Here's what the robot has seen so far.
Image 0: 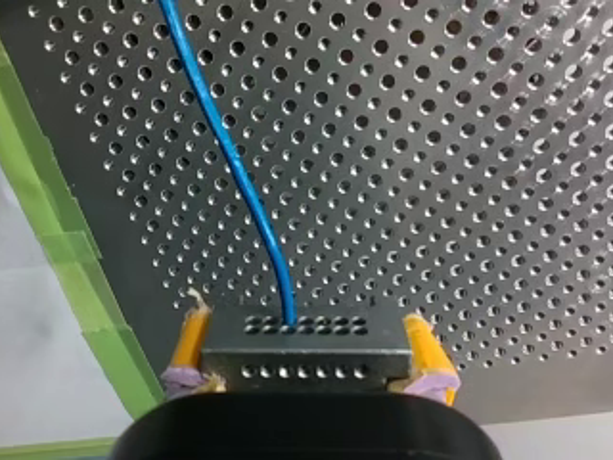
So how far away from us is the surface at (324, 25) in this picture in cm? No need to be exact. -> 33 centimetres.
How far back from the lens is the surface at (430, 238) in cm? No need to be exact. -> 39 centimetres.
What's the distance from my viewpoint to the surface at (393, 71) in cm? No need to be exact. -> 34 centimetres.
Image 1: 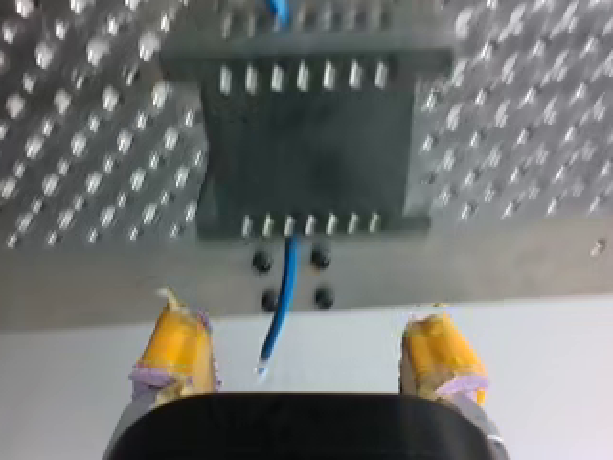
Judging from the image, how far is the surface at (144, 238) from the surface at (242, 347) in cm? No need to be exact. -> 10 centimetres.
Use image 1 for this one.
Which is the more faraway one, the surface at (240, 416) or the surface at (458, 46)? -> The surface at (458, 46).
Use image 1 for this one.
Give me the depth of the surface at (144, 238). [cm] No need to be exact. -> 28 centimetres.
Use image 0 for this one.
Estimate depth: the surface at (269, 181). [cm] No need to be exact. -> 38 centimetres.
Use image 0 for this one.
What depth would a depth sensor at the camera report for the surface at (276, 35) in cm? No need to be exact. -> 33 centimetres.
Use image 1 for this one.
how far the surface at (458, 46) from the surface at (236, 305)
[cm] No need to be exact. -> 17 centimetres.
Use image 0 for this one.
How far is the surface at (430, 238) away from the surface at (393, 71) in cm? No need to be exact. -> 12 centimetres.
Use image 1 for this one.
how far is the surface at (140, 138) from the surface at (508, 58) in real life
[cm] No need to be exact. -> 15 centimetres.
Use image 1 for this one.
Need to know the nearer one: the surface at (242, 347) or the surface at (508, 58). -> The surface at (508, 58).
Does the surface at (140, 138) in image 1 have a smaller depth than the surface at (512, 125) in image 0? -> Yep.
